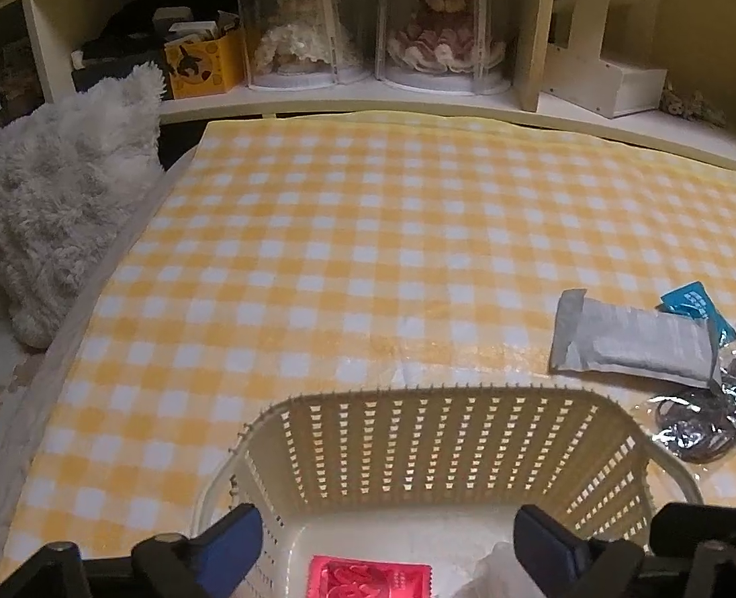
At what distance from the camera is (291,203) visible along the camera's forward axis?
0.477 m

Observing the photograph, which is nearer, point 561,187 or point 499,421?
point 499,421

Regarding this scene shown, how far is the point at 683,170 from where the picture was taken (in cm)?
56.5

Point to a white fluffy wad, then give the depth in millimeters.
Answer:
[497,585], 228 millimeters

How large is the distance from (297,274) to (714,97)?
0.830 metres

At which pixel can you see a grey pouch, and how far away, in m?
(631, 343), 0.341 m

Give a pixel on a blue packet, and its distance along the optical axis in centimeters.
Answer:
(692, 303), 38.1 centimeters

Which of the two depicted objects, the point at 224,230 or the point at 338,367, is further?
the point at 224,230

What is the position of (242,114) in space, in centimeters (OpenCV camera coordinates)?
(-17.3, -26.3, 65.6)

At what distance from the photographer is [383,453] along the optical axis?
24.0 cm

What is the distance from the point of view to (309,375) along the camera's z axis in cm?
33.6

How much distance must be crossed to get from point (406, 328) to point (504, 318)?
0.256 ft

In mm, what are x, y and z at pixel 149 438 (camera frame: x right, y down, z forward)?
(-144, 85, 296)

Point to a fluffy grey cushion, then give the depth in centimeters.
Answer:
(67,202), 57.7 centimeters

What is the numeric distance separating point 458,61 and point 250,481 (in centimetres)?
61.5

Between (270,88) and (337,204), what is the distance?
0.330 m

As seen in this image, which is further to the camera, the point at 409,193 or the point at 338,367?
the point at 409,193

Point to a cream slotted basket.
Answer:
[443,397]

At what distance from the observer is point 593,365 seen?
0.339 m

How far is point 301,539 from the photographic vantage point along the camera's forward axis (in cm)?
25.5

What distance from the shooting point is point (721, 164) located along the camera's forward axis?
0.587m

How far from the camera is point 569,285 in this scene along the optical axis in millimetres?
408
